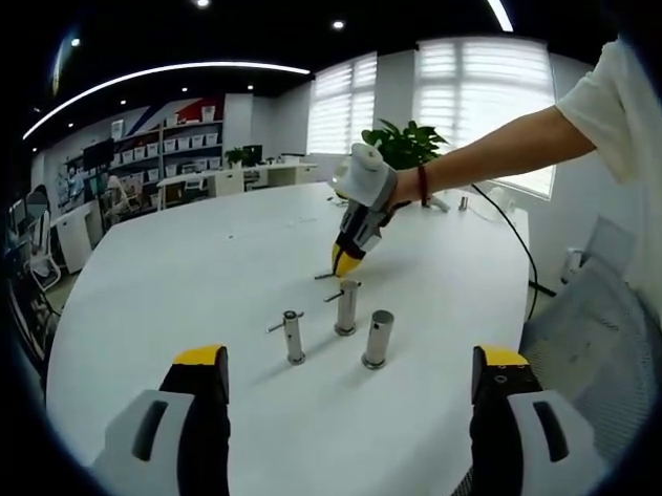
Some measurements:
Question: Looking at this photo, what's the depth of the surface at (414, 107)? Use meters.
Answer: roughly 2.17 m

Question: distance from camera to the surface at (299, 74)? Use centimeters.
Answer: roughly 361 cm

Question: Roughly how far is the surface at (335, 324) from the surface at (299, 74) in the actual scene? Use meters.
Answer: roughly 5.08 m

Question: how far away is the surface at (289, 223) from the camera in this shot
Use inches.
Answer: roughly 24 in

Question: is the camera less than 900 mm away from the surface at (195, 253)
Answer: yes

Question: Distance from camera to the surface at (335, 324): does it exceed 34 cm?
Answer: no

